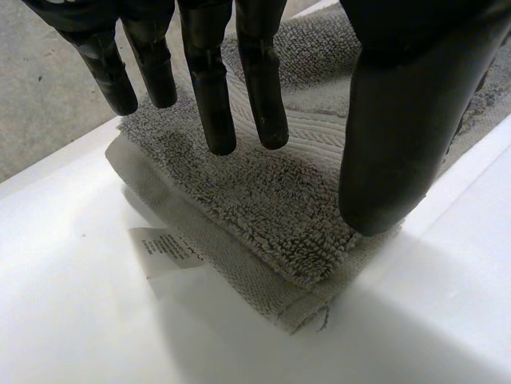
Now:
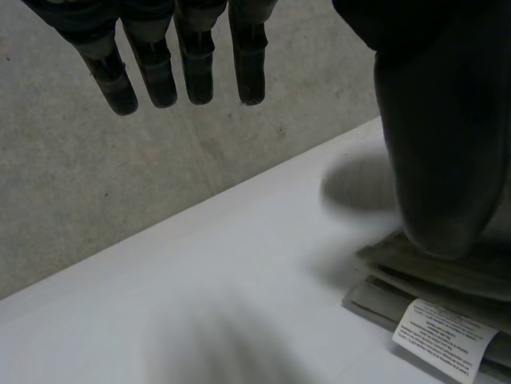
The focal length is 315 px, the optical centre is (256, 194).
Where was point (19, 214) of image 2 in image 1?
out of view
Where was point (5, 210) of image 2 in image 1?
out of view
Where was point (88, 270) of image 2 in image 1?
[35, 174]
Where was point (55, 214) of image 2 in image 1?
out of view
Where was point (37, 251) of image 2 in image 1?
out of view
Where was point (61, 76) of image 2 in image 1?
out of view
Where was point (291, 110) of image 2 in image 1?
out of view
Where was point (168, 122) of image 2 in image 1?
out of view
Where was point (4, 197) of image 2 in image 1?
out of view
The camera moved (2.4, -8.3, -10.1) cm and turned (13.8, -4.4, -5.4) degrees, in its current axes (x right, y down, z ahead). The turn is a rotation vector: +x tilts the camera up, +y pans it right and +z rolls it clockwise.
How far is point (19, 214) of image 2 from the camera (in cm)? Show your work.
In image 1: out of view, so can't triangulate
Depth by eye: about 56.2 cm
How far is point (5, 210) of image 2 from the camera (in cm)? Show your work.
In image 1: out of view, so can't triangulate
Depth by eye: about 55.3 cm
